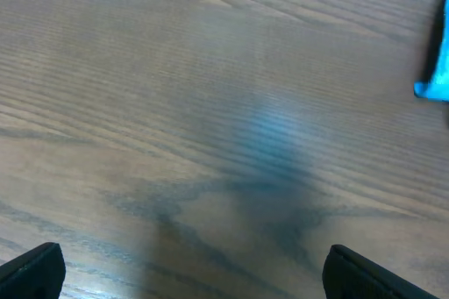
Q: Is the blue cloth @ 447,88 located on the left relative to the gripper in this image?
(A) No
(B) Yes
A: A
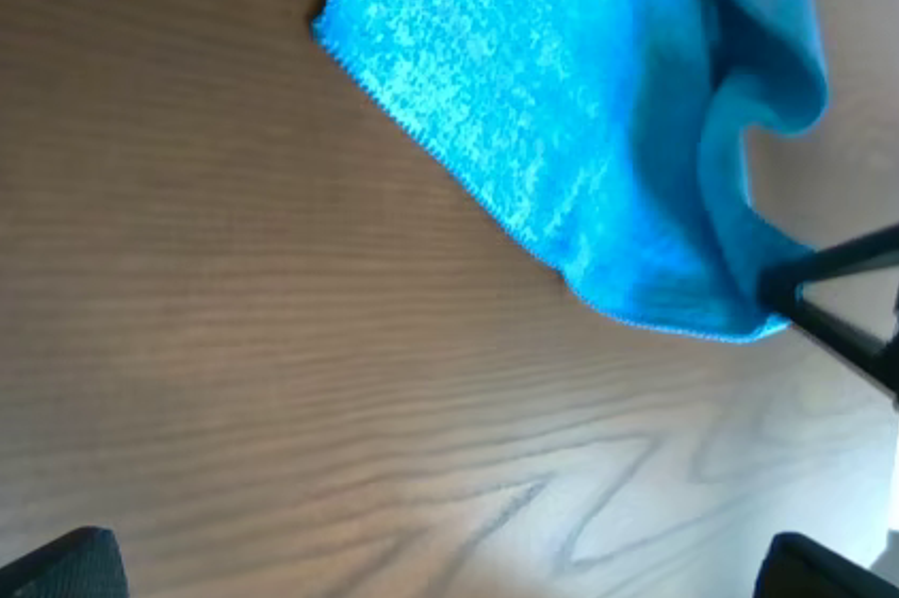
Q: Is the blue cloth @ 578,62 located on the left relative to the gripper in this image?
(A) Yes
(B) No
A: B
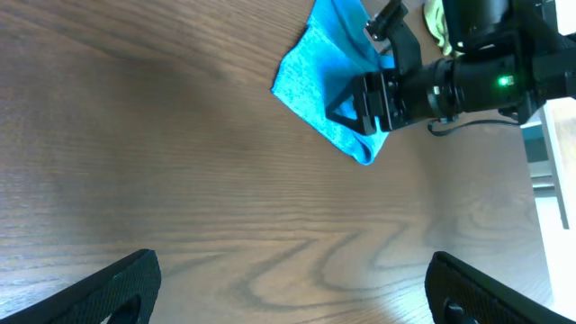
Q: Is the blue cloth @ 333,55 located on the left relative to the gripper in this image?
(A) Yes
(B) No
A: B
